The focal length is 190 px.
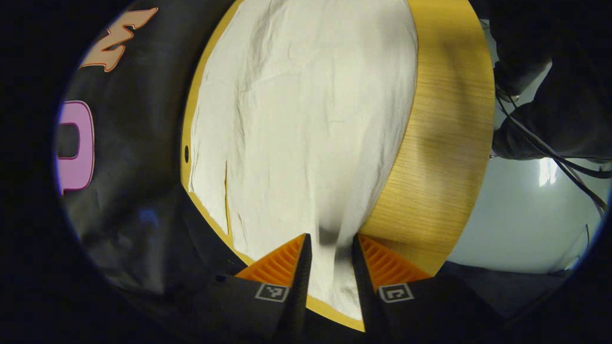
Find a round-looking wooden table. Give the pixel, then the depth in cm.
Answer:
(446,120), 8.6 cm

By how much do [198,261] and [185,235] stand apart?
0.13 meters

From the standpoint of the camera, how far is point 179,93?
0.50m

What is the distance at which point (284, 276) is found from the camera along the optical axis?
0.09m

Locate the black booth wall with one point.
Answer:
[133, 150]

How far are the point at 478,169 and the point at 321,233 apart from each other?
0.13 metres

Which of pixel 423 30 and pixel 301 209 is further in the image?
pixel 301 209

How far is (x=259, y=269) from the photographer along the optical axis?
0.310 ft

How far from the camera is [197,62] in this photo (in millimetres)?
507

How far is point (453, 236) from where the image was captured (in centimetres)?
8.8

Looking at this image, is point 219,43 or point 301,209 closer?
point 301,209

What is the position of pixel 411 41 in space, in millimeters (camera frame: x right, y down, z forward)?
(69, -104, 85)

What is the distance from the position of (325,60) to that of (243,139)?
142 mm

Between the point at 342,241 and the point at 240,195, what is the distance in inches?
6.39

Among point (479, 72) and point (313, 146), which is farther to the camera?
point (313, 146)

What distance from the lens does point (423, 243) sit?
0.335ft

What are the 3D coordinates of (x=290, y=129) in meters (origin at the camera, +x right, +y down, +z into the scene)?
(-0.015, -0.044, 0.168)

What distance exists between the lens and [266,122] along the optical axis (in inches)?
7.52

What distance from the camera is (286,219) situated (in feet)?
0.61
